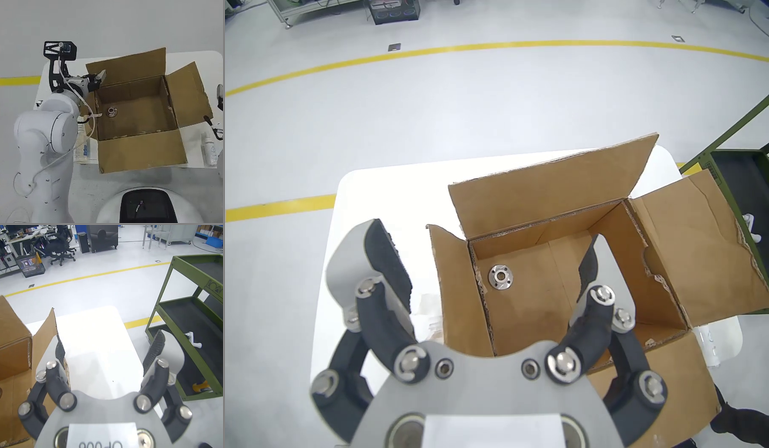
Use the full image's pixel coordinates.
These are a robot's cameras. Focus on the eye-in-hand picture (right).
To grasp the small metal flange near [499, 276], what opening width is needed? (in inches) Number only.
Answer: 2.2
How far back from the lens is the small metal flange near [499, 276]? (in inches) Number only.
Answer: 18.6
